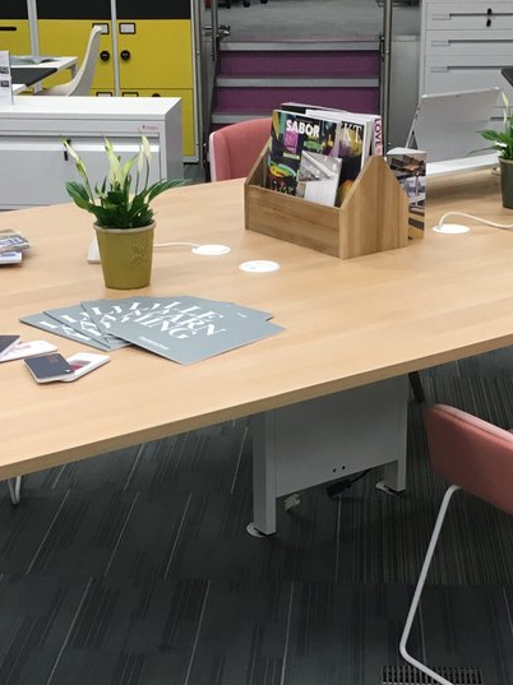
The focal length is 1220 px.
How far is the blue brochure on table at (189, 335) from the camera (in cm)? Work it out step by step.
Edge pixels: (104, 330), (280, 330)
Real span ≈ 33.9 cm
Span in the image = 280 - 104 = 176 px
Distance from the camera = focal length * real span / span in the image = 1220 * 33.9 / 176 = 235.0 cm
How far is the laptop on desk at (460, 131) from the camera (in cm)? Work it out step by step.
Edge pixels: (414, 114), (500, 114)
Real span ≈ 24.9 cm
Span in the image = 500 - 414 = 86 px
Distance from the camera = focal length * real span / span in the image = 1220 * 24.9 / 86 = 353.2 cm
